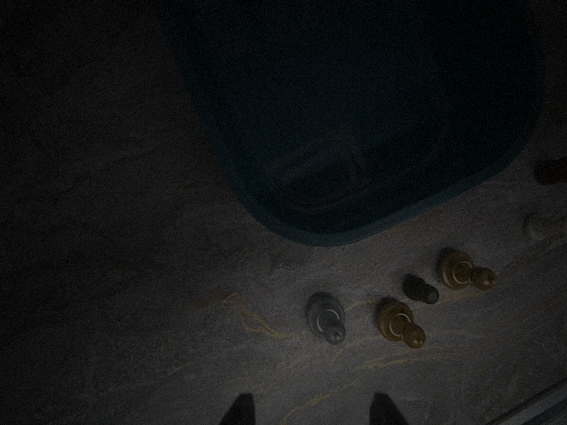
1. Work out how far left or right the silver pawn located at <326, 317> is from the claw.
0.7 cm right
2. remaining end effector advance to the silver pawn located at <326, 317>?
8.6 cm
